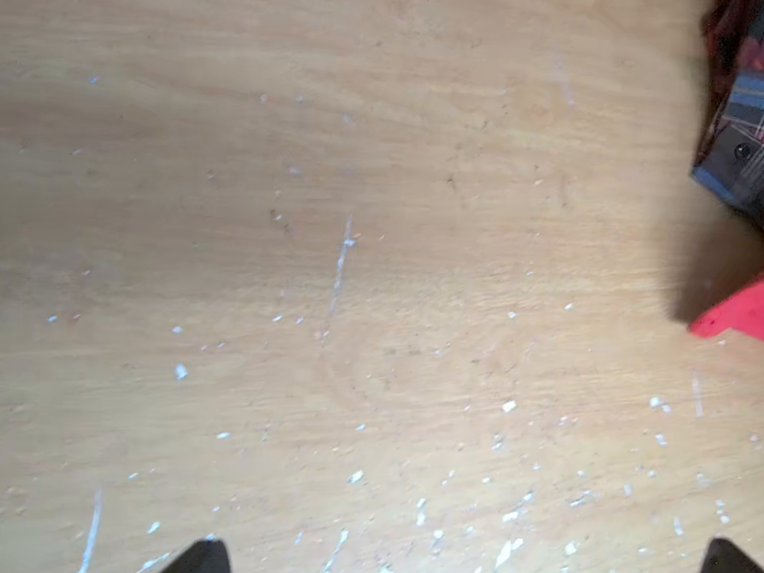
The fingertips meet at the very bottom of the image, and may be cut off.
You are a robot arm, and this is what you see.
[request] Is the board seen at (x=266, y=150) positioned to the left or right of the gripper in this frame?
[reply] Left
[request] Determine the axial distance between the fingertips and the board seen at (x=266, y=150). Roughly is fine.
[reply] 24 cm
